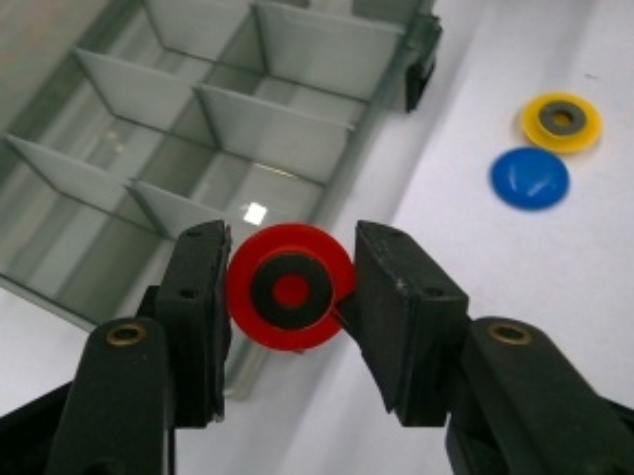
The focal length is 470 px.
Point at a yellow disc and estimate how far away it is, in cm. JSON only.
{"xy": [563, 123], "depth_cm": 19.1}
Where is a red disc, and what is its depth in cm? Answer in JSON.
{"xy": [288, 238], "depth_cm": 9.8}
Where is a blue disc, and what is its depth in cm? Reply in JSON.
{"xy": [530, 179], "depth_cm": 18.3}
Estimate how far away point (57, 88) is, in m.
0.200
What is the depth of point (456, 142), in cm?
20.2
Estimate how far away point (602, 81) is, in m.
0.203
